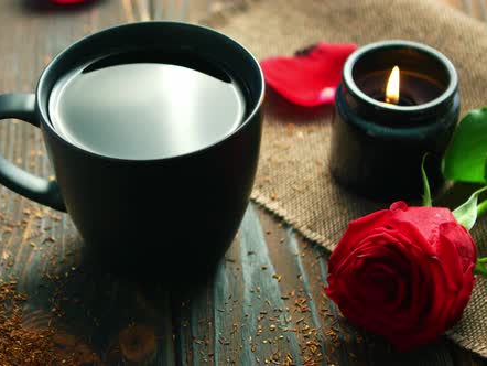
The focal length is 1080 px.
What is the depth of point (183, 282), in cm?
45.6
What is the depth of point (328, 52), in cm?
55.4
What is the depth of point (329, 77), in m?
0.54
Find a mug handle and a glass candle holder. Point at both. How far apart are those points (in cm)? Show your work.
Mug handle: at (0, 163), depth ≈ 45.0 cm
Glass candle holder: at (392, 122), depth ≈ 45.2 cm
Difference across the image ≈ 16.4 cm
Depth difference = 45.2 - 45.0 = 0.2 cm
Distance = sqrt(difference across the image^2 + depth difference^2) = sqrt(16.4^2 + 0.2^2) = 16.4 cm
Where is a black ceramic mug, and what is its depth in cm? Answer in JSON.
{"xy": [140, 187], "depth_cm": 39.8}
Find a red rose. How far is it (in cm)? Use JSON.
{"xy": [403, 272], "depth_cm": 40.9}
